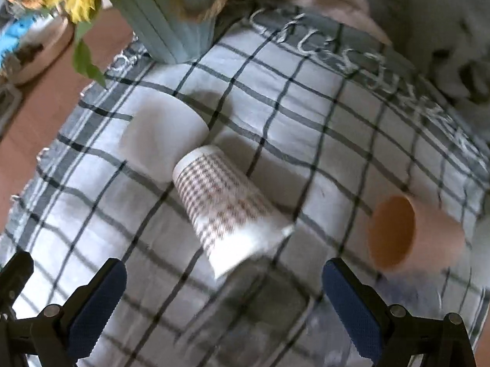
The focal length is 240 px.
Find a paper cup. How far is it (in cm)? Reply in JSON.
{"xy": [236, 223], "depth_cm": 15.5}
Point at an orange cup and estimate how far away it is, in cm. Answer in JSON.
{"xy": [395, 225], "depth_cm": 18.1}
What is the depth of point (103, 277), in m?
0.084
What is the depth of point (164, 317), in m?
0.198
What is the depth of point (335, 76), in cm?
26.0
